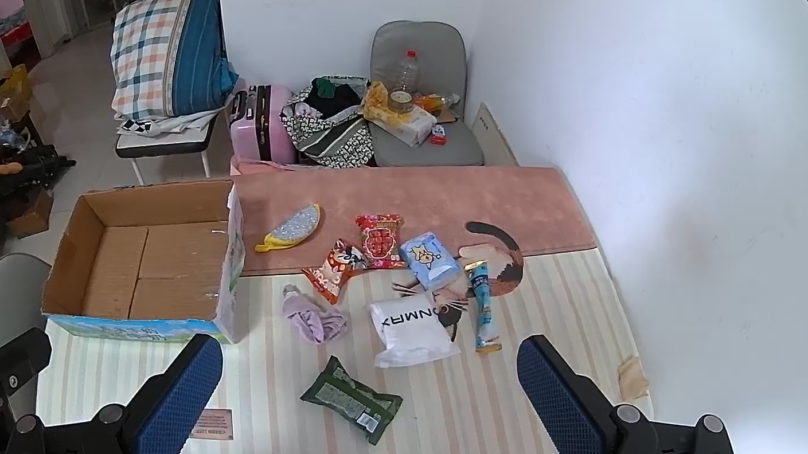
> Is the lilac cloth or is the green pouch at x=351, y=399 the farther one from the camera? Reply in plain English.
The lilac cloth is further away.
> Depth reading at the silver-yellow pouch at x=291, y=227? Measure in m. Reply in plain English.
Maybe 0.613m.
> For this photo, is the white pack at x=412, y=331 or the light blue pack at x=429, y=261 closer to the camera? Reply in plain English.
I'd say the white pack.
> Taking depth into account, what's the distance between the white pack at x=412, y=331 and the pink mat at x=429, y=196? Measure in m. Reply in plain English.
About 0.316m apart.
